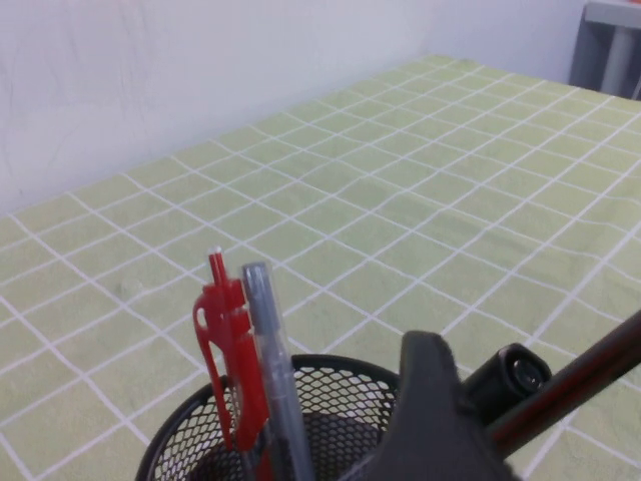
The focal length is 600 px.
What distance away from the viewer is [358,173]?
0.522 metres

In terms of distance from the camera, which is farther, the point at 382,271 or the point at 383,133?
the point at 383,133

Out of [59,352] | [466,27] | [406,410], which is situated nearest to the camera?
[406,410]

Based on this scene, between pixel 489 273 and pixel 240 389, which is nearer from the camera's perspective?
pixel 240 389

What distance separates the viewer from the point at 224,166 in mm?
538

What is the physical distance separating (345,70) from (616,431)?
0.519 m

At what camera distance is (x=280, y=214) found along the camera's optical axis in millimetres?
467

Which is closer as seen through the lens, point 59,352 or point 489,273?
point 59,352

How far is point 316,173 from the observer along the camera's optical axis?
0.523 metres

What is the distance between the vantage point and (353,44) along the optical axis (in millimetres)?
701

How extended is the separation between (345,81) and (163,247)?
0.371 metres

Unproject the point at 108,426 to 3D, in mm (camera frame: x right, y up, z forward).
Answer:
(-103, -89, 306)

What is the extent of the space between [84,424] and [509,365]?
9.57 inches

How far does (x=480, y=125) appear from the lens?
60.1cm

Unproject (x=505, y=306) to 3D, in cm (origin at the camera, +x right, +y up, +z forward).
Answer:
(11.7, -3.5, 37.3)

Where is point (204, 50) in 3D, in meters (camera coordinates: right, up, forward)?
(-0.101, 0.184, 0.564)

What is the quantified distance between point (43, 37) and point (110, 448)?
32.2cm

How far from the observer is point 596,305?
372 millimetres

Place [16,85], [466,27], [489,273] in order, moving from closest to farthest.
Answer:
1. [489,273]
2. [16,85]
3. [466,27]

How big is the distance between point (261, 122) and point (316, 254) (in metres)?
0.243

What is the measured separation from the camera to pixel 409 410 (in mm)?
83

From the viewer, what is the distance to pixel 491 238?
0.434 meters

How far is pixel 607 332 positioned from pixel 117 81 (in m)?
0.418
